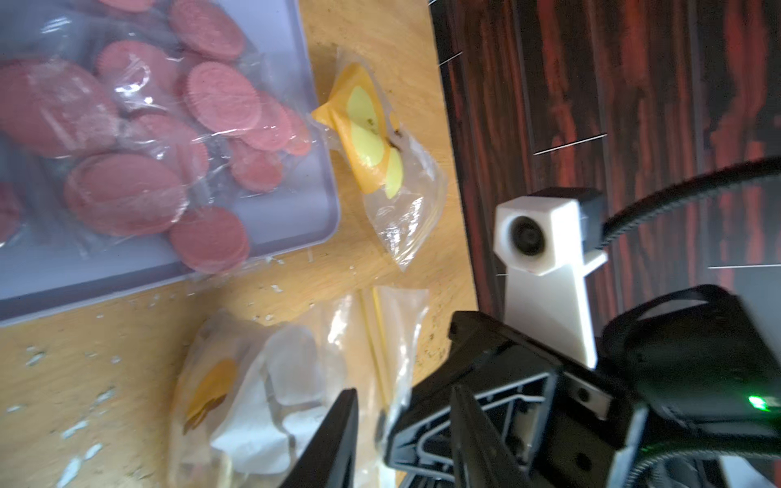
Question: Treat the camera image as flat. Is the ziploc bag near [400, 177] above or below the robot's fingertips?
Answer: In the camera image, the ziploc bag near [400, 177] is above the robot's fingertips.

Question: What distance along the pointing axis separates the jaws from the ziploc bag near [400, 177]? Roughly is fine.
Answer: 23 centimeters from the fingertips.

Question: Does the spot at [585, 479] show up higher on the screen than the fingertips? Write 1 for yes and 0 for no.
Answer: 0.

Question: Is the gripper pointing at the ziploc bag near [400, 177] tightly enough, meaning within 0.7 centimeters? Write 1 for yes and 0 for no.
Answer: 0

